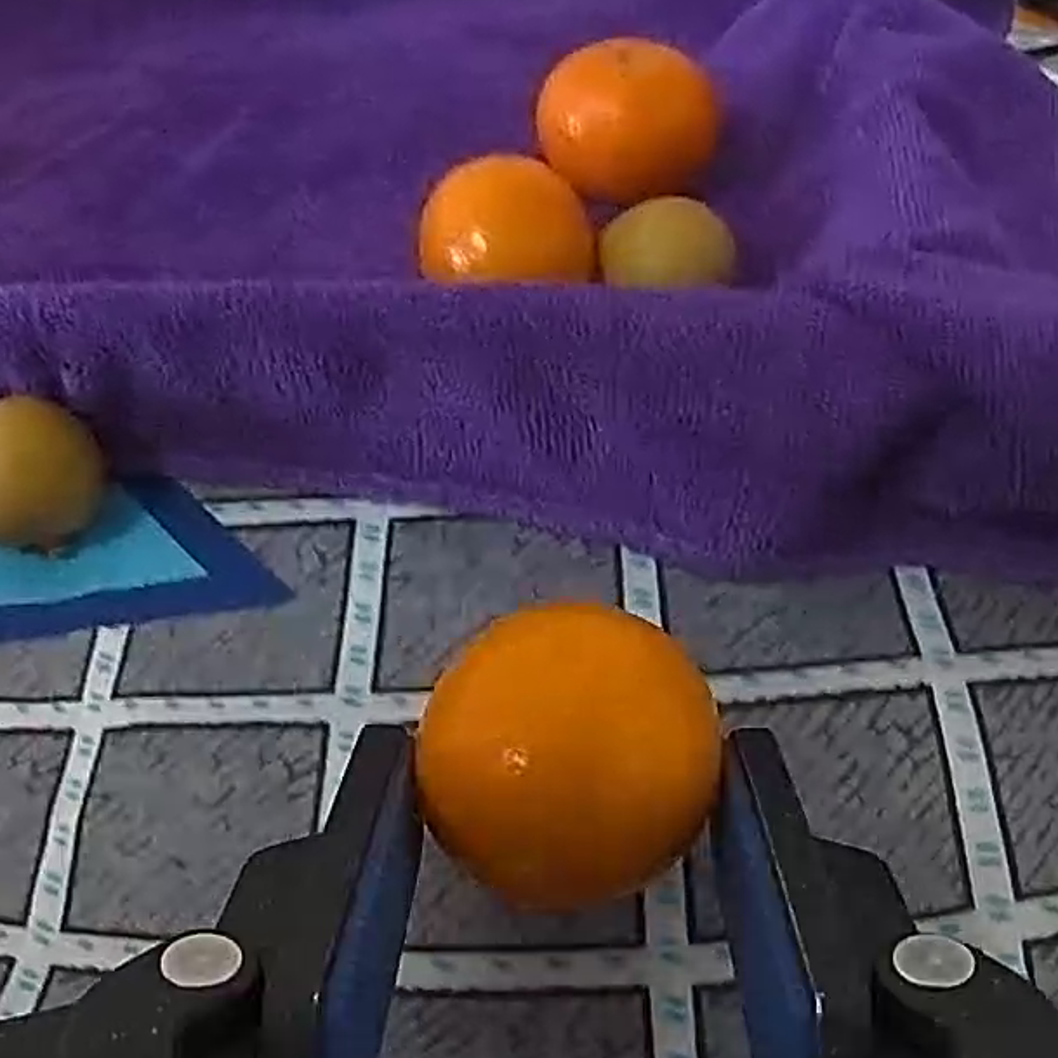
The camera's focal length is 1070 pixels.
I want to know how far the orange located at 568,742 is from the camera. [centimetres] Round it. approximately 10 cm
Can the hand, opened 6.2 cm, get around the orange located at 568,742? yes
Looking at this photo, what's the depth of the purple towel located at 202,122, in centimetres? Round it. approximately 26 cm
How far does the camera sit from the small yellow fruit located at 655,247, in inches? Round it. approximately 7 in
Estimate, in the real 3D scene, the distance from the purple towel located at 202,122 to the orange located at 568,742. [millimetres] approximately 224 mm
